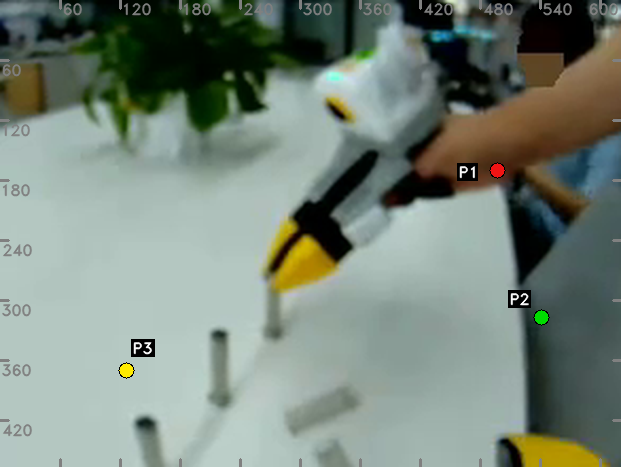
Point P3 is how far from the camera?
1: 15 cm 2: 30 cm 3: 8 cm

2: 30 cm

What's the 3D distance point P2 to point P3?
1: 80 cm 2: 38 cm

2: 38 cm

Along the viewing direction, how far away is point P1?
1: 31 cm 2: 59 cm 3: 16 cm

1: 31 cm

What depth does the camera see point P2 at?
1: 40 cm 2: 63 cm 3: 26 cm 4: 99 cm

1: 40 cm

